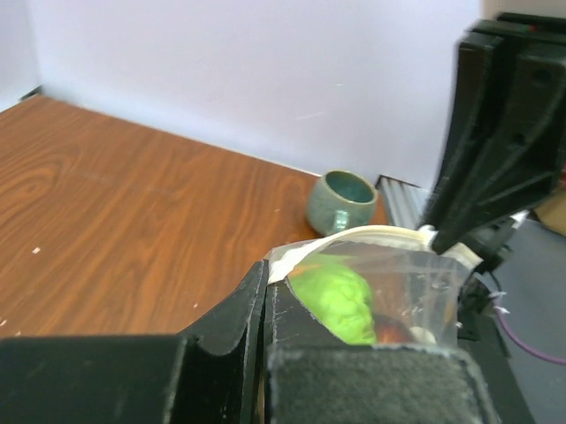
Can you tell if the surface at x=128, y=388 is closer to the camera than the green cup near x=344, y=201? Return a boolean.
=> true
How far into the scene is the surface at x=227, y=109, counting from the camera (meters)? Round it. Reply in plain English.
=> Relative to the camera, the surface at x=227, y=109 sits at a depth of 0.71 m.
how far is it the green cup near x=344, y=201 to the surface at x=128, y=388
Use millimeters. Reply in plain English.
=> Between the green cup near x=344, y=201 and the surface at x=128, y=388, the distance is 484 mm.
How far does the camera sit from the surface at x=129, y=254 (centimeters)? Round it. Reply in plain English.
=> Relative to the camera, the surface at x=129, y=254 sits at a depth of 43 cm.
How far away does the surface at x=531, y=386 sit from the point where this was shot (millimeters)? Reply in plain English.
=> The distance from the camera to the surface at x=531, y=386 is 439 mm.
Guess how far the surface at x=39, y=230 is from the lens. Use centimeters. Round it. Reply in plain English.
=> The surface at x=39, y=230 sits 42 cm from the camera.
